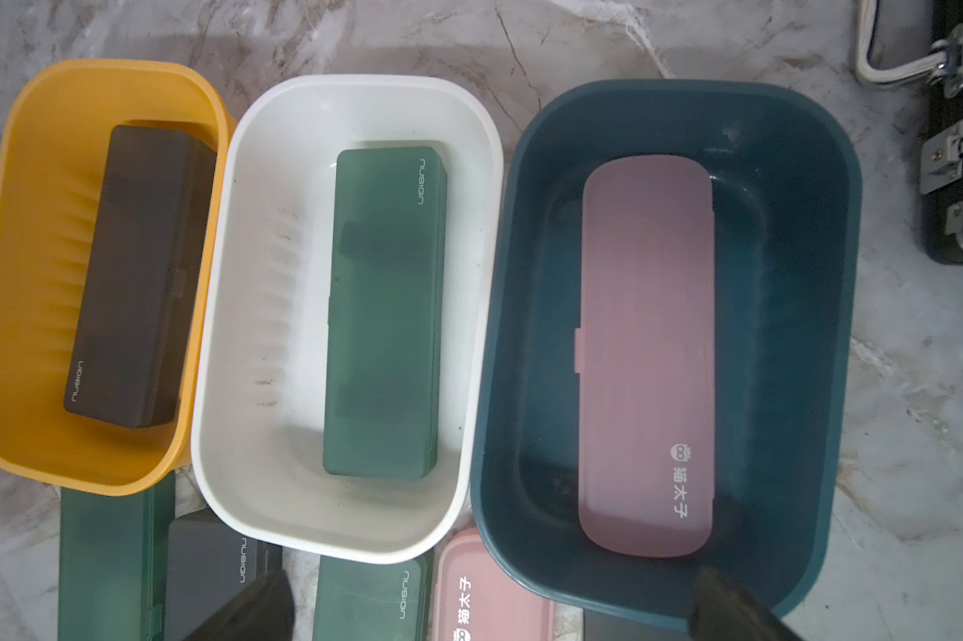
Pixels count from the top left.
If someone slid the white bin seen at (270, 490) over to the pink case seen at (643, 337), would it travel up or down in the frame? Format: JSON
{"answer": "up"}
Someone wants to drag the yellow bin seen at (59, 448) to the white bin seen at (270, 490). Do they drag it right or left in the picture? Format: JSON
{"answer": "right"}
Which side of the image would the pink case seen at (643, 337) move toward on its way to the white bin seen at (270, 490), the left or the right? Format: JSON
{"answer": "left"}
